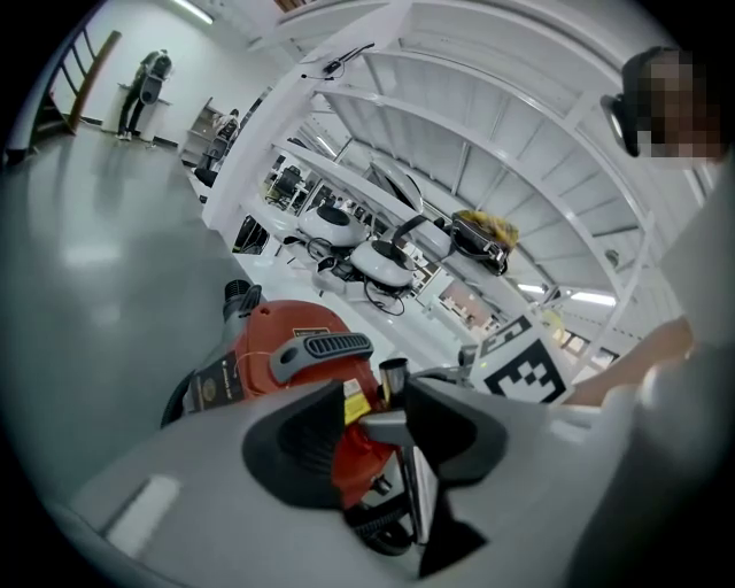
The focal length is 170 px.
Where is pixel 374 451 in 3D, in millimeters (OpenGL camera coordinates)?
(4, -176, -152)

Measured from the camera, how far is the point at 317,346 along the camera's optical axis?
0.562 ft

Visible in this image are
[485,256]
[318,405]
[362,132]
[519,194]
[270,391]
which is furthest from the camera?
[362,132]

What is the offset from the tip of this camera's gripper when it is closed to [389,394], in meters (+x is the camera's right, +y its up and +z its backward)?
(0.013, -0.061, -0.069)

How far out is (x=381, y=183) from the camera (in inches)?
32.95

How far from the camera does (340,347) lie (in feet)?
0.625

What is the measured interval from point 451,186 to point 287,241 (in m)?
1.046

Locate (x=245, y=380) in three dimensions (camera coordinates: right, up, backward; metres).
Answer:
(-0.123, -0.085, -0.137)

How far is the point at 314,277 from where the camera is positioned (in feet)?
2.130

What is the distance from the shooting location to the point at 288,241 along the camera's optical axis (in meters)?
0.720

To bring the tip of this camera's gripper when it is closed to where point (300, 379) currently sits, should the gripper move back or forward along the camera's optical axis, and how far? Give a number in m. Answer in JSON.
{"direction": "forward", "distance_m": 0.050}

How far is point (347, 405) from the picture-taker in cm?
17.9

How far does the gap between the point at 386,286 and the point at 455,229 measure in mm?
377

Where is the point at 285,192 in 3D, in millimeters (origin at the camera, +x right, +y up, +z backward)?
(-2233, 2631, -3872)

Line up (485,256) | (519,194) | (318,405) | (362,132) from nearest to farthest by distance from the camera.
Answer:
(318,405)
(485,256)
(519,194)
(362,132)

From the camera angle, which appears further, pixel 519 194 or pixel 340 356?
pixel 519 194

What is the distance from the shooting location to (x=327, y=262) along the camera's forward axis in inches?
28.28

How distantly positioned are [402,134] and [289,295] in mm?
1252

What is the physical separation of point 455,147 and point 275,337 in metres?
0.975

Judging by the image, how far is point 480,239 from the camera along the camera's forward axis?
0.485 m

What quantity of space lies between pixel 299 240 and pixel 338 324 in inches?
24.96

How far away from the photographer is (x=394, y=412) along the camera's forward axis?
143 millimetres

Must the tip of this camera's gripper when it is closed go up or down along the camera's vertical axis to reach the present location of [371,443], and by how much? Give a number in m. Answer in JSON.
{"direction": "down", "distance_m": 0.112}

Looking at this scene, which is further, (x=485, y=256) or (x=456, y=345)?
(x=456, y=345)

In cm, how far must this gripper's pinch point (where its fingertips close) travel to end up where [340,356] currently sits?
8.2

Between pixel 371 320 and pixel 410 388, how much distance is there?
57.6cm

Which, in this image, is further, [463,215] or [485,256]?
[463,215]
